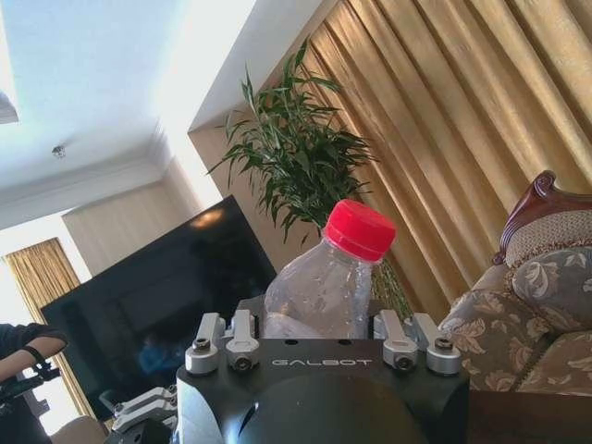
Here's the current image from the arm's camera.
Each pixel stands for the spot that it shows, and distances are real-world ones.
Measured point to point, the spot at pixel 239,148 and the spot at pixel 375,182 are one hundred three centimetres apart.
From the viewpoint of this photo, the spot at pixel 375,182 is two hundred sixty-three centimetres away.
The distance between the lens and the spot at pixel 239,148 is two hundred twenty centimetres.
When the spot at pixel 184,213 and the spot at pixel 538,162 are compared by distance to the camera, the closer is the spot at pixel 538,162.
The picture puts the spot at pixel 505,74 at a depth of one hundred eighty-two centimetres.
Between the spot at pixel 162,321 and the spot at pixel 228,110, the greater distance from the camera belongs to the spot at pixel 228,110.
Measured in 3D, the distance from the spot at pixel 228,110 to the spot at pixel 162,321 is one hundred sixty-four centimetres.
